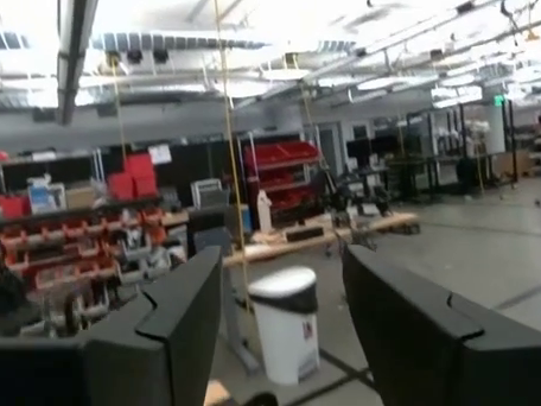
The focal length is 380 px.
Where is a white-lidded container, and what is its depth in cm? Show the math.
Location: (284, 292)
Endpoints: (279, 271), (302, 378)
Span in pixels = √((302 - 279)² + (378 - 271)²) = 109 px
Physical span ≈ 65.2 cm
Depth = focal length × physical span / span in pixels = 380 × 65.2 / 109 = 227.3 cm
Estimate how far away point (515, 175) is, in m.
6.305
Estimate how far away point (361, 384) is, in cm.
221.2
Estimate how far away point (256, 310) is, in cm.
233.4
